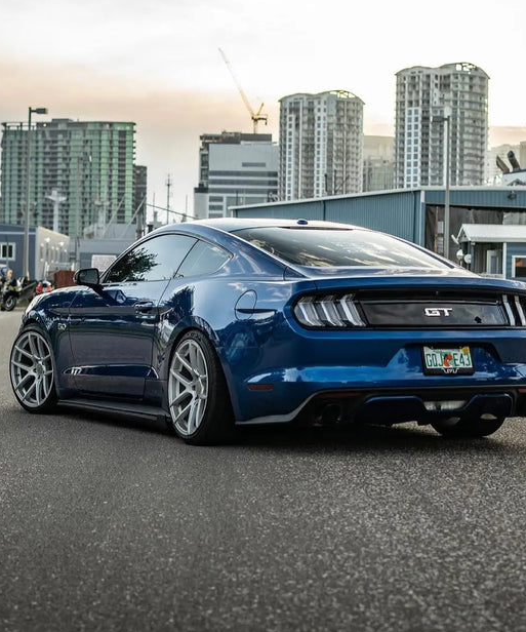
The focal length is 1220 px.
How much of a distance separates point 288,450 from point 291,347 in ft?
2.22

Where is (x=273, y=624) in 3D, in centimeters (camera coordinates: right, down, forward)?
(3, 86, 341)

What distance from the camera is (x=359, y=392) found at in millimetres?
6599

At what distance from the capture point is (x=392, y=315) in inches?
267

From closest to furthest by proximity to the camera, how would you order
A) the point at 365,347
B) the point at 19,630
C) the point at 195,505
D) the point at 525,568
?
1. the point at 19,630
2. the point at 525,568
3. the point at 195,505
4. the point at 365,347

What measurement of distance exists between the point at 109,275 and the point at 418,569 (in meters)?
5.13

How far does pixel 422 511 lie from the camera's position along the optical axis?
5074 mm

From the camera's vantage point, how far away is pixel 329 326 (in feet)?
21.9

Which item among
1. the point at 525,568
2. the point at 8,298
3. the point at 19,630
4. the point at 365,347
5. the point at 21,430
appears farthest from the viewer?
the point at 8,298

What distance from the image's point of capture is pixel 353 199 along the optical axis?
6750 cm

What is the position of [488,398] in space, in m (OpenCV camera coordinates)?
(1.28, 0.47, 6.91)

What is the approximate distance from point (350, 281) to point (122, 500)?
2004mm

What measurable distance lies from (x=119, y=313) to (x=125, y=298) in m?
0.11

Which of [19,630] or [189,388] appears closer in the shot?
[19,630]

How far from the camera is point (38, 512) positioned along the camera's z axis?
16.9 feet

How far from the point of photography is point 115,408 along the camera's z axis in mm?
8193

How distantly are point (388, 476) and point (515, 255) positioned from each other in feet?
143

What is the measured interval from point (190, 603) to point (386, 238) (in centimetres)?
481

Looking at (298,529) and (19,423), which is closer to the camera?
(298,529)

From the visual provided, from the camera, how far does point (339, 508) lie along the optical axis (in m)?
5.16

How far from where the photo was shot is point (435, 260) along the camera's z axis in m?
7.85

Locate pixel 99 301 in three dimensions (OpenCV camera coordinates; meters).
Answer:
(-1.14, -0.10, 8.52)

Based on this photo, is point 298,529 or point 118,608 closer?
point 118,608
